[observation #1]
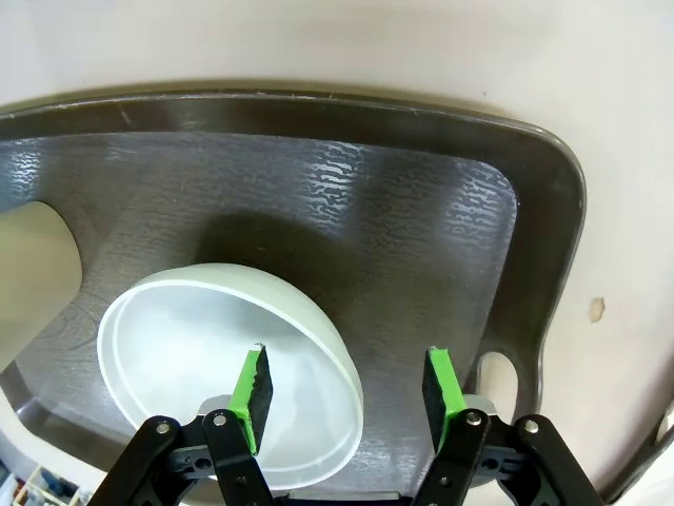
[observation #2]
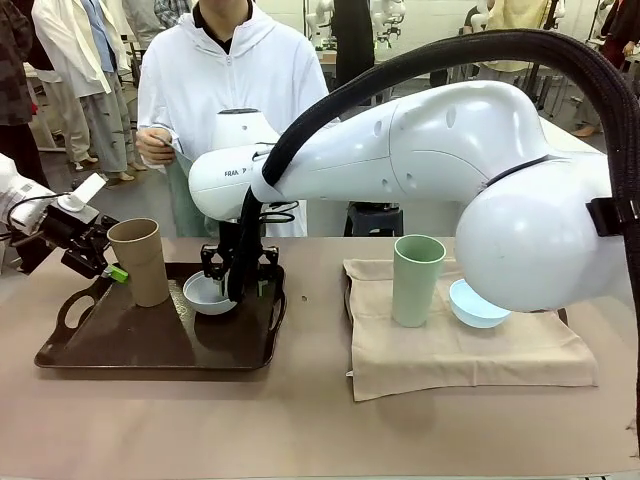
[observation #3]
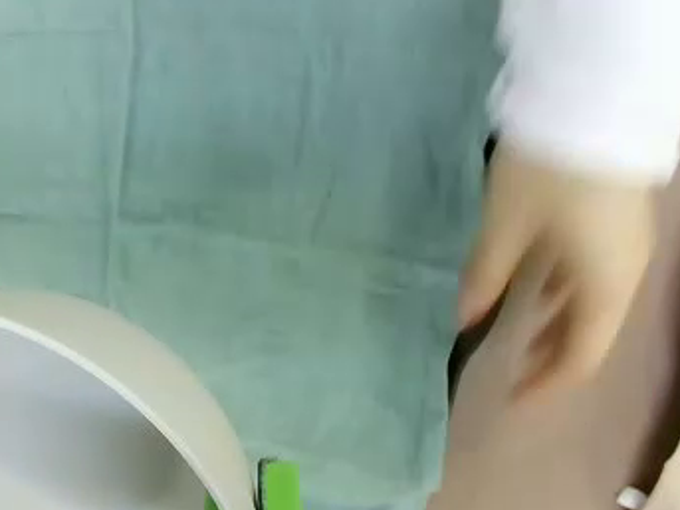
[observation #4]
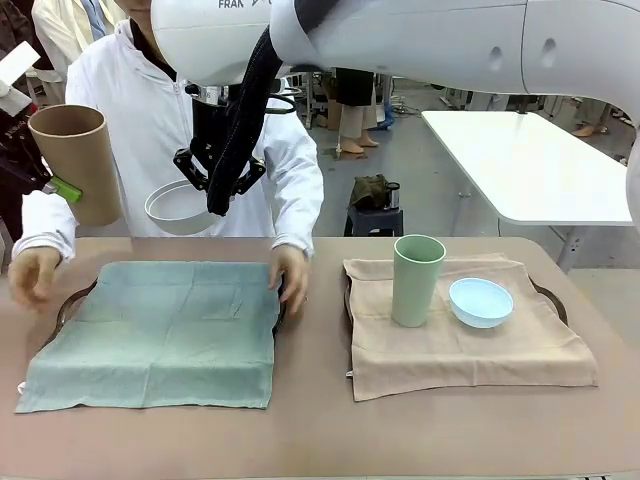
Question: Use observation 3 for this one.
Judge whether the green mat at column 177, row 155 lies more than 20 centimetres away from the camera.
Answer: Yes

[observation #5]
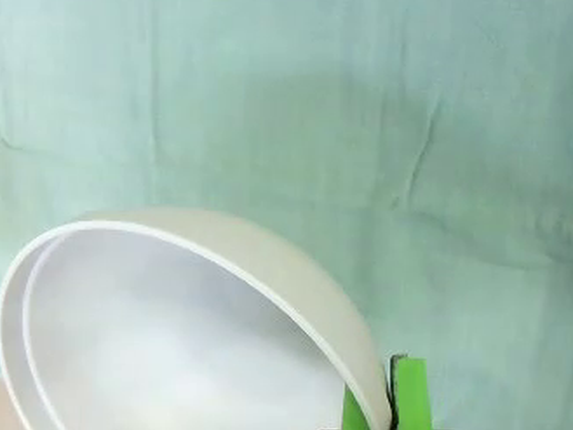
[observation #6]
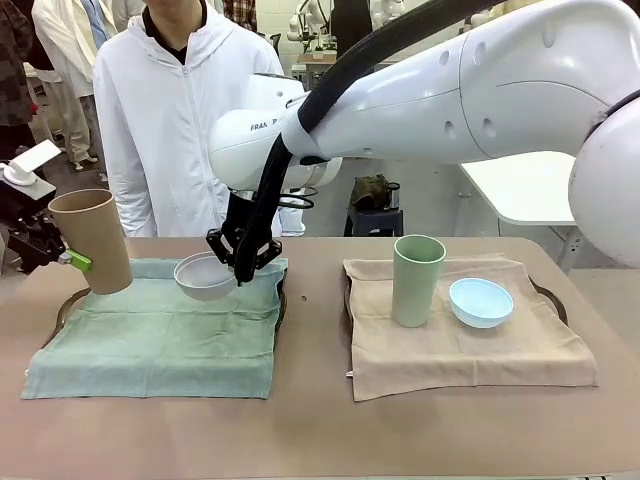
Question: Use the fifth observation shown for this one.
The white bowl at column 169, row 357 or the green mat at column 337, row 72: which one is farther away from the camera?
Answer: The green mat is farther.

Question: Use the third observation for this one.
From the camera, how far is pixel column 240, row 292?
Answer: Close to 39.9 centimetres.

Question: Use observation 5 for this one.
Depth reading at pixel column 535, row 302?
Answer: Pixel column 535, row 302 sits about 22.7 centimetres away.

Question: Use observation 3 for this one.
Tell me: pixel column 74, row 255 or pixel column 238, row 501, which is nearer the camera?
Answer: Pixel column 238, row 501 is closer to the camera.

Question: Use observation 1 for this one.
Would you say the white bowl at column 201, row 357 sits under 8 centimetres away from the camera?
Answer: No

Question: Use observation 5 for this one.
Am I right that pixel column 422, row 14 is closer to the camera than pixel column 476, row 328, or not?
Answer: Yes

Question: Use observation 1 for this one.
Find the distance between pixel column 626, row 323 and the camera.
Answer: Somewhere near 16.5 centimetres.

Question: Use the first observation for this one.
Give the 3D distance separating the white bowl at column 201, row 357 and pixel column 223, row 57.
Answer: Estimated: 13.6 centimetres.

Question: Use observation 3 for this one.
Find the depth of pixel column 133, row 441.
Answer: Looks like 15.5 centimetres.

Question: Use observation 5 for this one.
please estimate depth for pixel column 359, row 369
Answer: Around 12.3 centimetres.

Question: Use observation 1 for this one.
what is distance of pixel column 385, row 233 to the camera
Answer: It's about 15.8 centimetres away.

